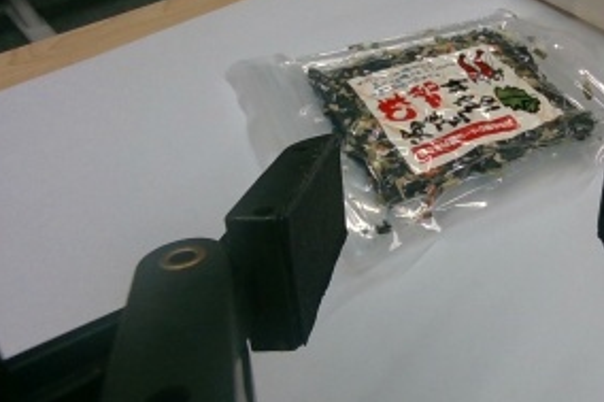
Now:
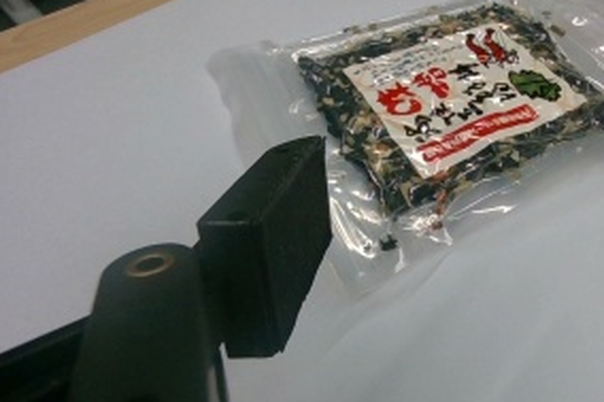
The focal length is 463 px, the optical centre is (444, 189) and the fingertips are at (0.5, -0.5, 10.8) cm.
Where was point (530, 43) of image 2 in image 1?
[515, 64]
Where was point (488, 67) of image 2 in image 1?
[476, 82]
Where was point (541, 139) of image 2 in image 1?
[520, 144]
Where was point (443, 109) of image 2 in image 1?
[435, 117]
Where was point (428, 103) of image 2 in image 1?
[422, 111]
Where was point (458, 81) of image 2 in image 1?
[449, 94]
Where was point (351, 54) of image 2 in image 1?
[355, 68]
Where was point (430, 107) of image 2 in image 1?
[424, 115]
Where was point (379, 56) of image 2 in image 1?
[380, 70]
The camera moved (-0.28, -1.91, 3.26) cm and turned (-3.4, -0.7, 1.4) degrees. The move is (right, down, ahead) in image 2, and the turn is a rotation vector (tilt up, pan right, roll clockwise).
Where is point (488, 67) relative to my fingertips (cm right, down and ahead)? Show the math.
Match in image 1: (476, 82)
Lens distortion: small
Corrected for the turn = (476, 82) rotated by (3.4, 0.7, -1.4) degrees = (479, 52)
Parallax in y = 52 - 67 = -15 px
Pixels from centre = 52 - 189 = -137 px
Depth = (focal length * move down - pixels from centre * move ahead) / parallax = (463 * (-1.91) - (-137) * 3.26) / (-15) = (-884.33 - (-446.62)) / (-15) = -437.71 / (-15) = 29.2 cm
Right of the camera = (x - centre x) * depth / focal length = (488 - 444) * 29.2 / 463 = 2.8 cm
Down from the camera = (y - centre y) * depth / focal length = (67 - 189) * 29.2 / 463 = -7.7 cm
From the fingertips = (right, down, depth) - fingertips = (2.8, -7.7, 29.2) - (0.5, -0.5, 10.8) = (2.3, -7.2, 18.4) cm
Is that point where the fingertips would close? no
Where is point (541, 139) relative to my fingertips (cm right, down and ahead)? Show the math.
Match in image 1: (520, 144)
Lens distortion: small
Corrected for the turn = (520, 144) rotated by (3.4, 0.7, -1.4) degrees = (525, 114)
Parallax in y = 114 - 139 = -25 px
Pixels from centre = 114 - 189 = -75 px
Depth = (focal length * move down - pixels from centre * move ahead) / parallax = (463 * (-1.91) - (-75) * 3.26) / (-25) = (-884.33 - (-244.5)) / (-25) = -639.83 / (-25) = 25.6 cm
Right of the camera = (x - centre x) * depth / focal length = (541 - 444) * 25.6 / 463 = 5.4 cm
Down from the camera = (y - centre y) * depth / focal length = (139 - 189) * 25.6 / 463 = -2.8 cm
From the fingertips = (right, down, depth) - fingertips = (5.4, -2.8, 25.6) - (0.5, -0.5, 10.8) = (4.9, -2.3, 14.8) cm
Is that point where the fingertips would close? no
